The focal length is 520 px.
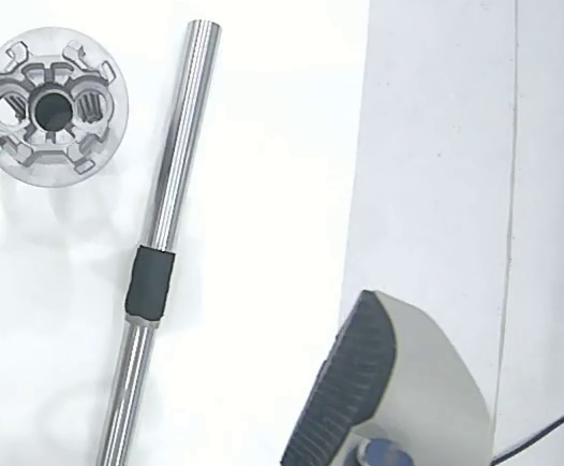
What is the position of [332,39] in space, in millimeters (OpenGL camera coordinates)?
(22, 89, -270)

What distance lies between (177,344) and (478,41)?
2.737 feet

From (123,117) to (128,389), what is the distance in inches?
5.24

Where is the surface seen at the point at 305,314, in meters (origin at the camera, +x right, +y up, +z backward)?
(0.009, -0.043, -0.274)

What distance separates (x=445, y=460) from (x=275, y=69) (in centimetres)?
21.0

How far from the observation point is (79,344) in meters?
0.242

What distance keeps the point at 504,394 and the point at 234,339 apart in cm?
78.0

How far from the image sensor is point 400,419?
0.088 metres

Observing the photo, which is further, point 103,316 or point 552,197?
point 552,197

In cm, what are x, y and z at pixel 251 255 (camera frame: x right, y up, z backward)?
(-1.6, -1.4, -26.5)

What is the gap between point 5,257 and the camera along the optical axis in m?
0.229

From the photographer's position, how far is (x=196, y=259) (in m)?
0.257

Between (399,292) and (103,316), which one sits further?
(399,292)

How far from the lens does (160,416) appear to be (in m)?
0.257

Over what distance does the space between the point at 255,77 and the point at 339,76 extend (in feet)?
0.132

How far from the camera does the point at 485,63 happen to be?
3.075ft

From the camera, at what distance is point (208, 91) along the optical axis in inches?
9.96

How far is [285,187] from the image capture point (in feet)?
0.878

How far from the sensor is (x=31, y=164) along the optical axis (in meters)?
0.182

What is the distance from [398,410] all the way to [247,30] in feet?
0.697
